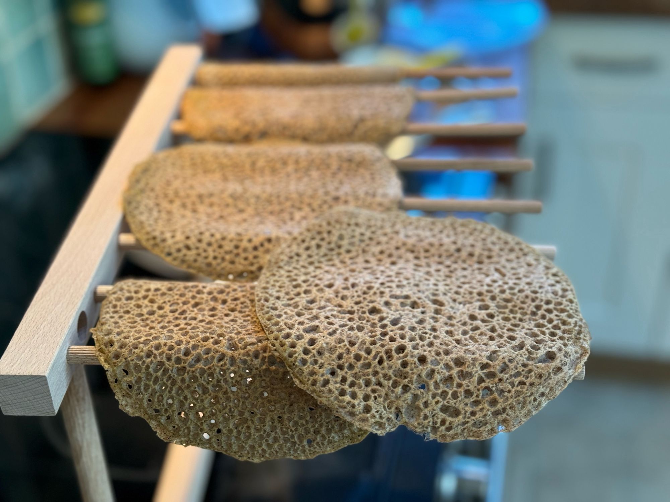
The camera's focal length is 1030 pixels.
Figure out whether the cabinet handle at (615, 64) or the wooden dowel rod at (91, 358) is nearer the camera.
A: the wooden dowel rod B: the cabinet handle
A
I want to know how far point (155, 239) is from the camera.
A: 43.8 in B: 27.6 in
B
Depth reading at point (618, 61)?
A: 100.2 in B: 155.2 in C: 64.7 in
C
Looking at this photo, what's the depth of point (149, 154)?
A: 31.2 in B: 22.0 in C: 44.3 in
A
Where along the depth axis is point (250, 128), counting from the camera?
A: 32.6 in B: 65.9 in
A
